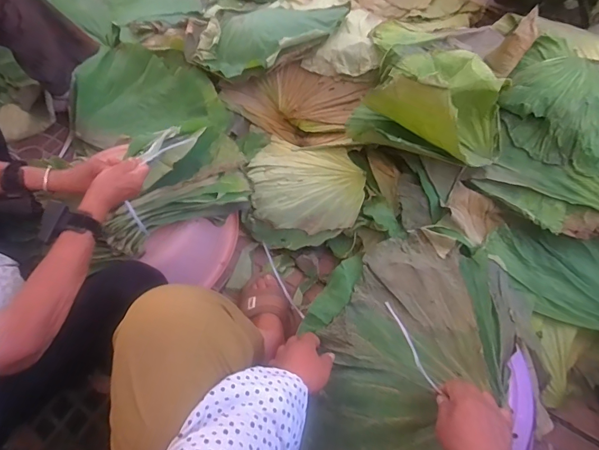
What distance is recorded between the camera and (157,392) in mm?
471

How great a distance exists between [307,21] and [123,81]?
2.004ft

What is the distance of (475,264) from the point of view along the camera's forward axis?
0.751 metres

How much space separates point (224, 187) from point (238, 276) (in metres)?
0.251

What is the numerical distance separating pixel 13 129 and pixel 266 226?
933 mm

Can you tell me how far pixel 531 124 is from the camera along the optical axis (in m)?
0.938

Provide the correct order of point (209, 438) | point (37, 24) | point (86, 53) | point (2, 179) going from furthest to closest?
1. point (86, 53)
2. point (37, 24)
3. point (2, 179)
4. point (209, 438)

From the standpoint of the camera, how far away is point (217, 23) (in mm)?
1162

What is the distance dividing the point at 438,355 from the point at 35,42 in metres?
1.195

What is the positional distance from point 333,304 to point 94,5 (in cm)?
143.2

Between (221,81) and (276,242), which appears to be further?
(221,81)

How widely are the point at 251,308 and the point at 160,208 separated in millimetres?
294

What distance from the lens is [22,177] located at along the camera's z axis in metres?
0.710

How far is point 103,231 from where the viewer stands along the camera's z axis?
78.4 cm

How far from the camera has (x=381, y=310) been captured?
2.358 feet

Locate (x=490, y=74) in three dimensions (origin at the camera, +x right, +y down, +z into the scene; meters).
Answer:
(0.428, -0.338, 0.862)

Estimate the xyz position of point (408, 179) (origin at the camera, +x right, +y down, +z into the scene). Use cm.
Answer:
(26.9, -11.5, 97.5)

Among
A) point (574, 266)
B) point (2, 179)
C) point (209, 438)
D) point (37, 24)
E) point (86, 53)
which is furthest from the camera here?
point (86, 53)

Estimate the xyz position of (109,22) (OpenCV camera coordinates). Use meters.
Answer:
(-0.686, -0.733, 1.384)

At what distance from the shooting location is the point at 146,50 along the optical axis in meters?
1.196

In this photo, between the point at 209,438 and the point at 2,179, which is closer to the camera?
the point at 209,438

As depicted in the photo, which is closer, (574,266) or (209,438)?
(209,438)

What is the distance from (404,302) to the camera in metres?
0.724
